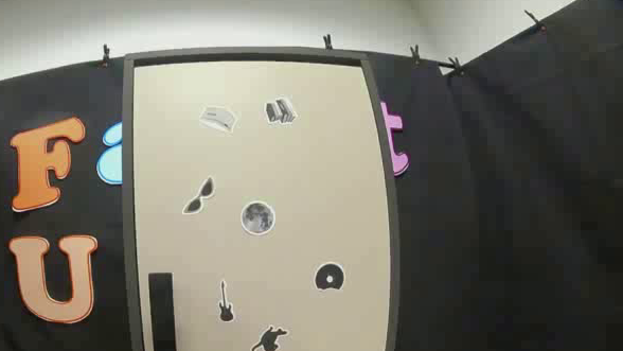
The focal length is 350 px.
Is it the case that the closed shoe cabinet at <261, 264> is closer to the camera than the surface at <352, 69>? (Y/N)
Y

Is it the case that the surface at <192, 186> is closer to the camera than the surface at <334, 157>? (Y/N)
Y

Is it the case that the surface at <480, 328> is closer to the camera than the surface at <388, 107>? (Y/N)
Y

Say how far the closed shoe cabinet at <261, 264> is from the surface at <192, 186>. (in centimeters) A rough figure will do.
14

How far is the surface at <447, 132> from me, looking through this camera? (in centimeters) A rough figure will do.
120

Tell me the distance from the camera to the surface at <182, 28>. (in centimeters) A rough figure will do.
117

